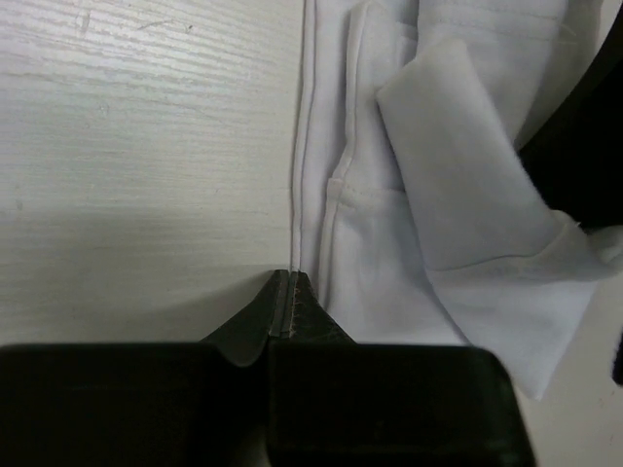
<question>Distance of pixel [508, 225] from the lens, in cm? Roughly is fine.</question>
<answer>15 centimeters</answer>
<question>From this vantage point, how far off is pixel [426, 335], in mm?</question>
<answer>186 millimeters</answer>
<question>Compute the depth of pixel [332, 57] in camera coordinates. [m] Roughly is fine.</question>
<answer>0.14 meters</answer>
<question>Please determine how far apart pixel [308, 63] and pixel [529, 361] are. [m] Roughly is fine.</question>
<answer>0.17 meters</answer>
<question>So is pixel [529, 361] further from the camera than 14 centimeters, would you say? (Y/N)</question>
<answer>Y</answer>
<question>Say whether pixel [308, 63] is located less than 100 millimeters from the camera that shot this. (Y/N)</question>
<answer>N</answer>
